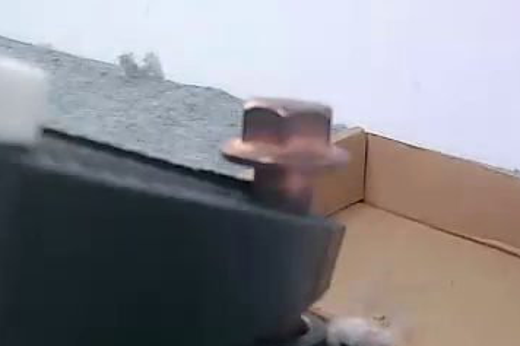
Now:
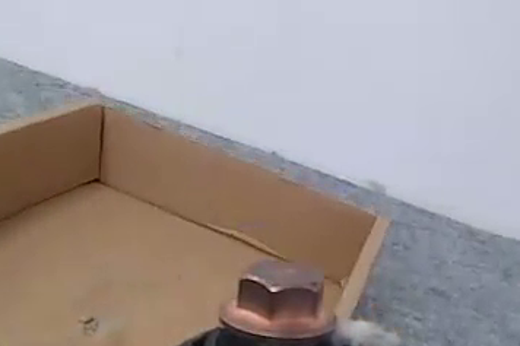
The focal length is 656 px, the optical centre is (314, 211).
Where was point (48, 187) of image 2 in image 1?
[326, 207]
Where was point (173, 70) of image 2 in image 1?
[413, 100]
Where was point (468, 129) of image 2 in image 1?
out of view
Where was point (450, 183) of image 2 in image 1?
out of view
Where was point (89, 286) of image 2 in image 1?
[374, 290]
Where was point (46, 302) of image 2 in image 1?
[342, 302]
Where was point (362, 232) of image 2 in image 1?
out of view
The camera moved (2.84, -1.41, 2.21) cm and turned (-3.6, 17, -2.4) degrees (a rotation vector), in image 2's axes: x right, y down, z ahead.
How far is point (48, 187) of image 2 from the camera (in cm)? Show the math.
Same point in image 1: (326, 207)
Lens distortion: small
With the camera's turn undone = (326, 207) rotated by (3.6, -17, 2.4) degrees = (127, 161)
Parallax in x = 127 - 48 = 79 px
Pixels from centre = 127 - 314 = -187 px
Depth = (focal length * move right - pixels from centre * move ahead) / parallax = (656 * 2.84 - (-187) * 2.21) / 79 = (1863.04 - (-413.27)) / 79 = 2276.31 / 79 = 28.8 cm
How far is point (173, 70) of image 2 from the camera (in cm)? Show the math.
Same point in image 1: (413, 100)
Lens distortion: small
With the camera's turn undone = (413, 100) rotated by (3.6, -17, 2.4) degrees = (222, 57)
Parallax in x = 222 - 173 = 49 px
Pixels from centre = 222 - 314 = -92 px
Depth = (focal length * move right - pixels from centre * move ahead) / parallax = (656 * 2.84 - (-92) * 2.21) / 49 = (1863.04 - (-203.32)) / 49 = 2066.36 / 49 = 42.2 cm
